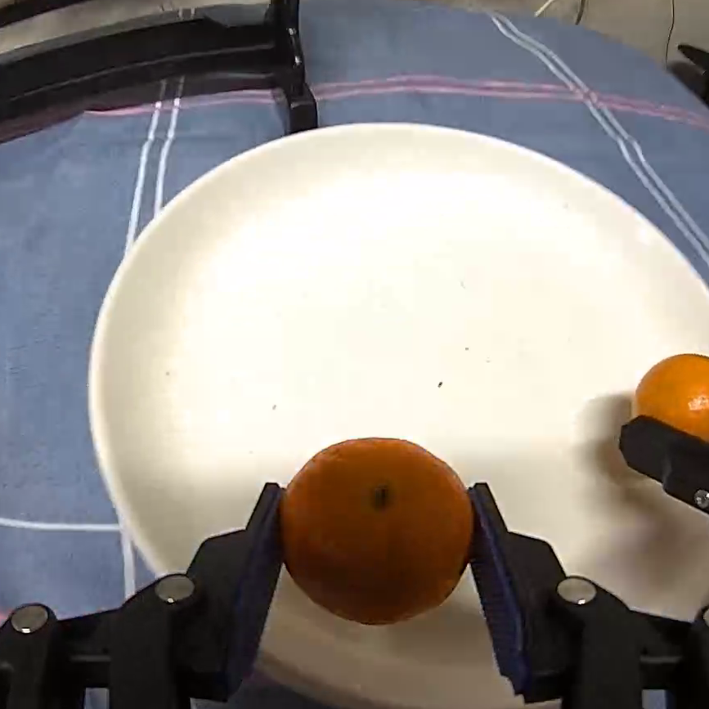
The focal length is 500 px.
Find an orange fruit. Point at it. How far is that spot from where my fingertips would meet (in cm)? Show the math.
Where the fingertips would meet: pixel (372, 496), depth ≈ 13.1 cm
Orange fruit: pixel (375, 517), depth ≈ 9.8 cm
Ahead = object depth − fingertip depth = 9.8 − 13.1 = -3.3 cm
Right of the fingertips ≈ 0.1 cm
Down from the fingertips ≈ -0.4 cm
Straight-line distance = √(ahead² + right² + down²) = √((-3.3)² + 0.1² + (-0.4)²) = 3.3 cm
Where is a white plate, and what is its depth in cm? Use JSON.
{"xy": [448, 291], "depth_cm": 21.3}
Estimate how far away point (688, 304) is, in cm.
20.3
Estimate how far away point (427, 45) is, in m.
0.351
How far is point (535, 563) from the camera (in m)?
0.085
